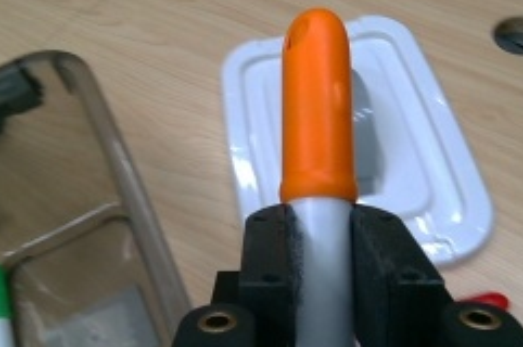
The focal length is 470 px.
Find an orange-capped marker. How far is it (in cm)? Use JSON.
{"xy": [320, 146], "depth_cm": 9.9}
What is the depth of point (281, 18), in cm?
44.7
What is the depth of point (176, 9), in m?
0.47
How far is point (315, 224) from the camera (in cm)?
9.4
